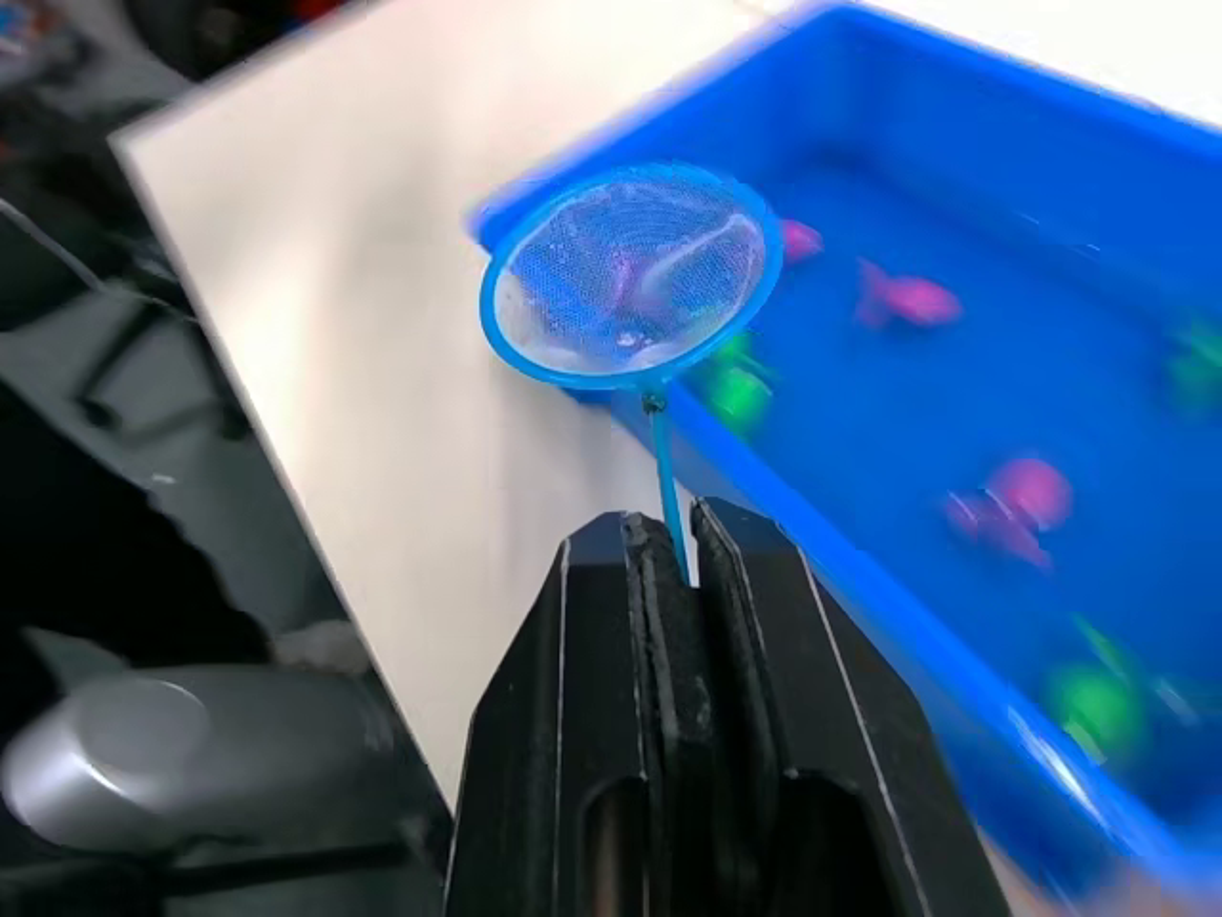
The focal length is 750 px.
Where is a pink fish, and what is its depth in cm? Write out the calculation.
Position in the image: (919, 300)
Endpoints: (863, 293), (949, 293)
Apparent size = 949 - 863 = 86 px
Actual size: about 3.2 cm
Depth = focal length * actual size / apparent size = 750 * 3.2 / 86 = 27.9 cm
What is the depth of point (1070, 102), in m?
0.259
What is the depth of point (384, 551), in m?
0.316
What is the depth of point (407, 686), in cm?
28.1
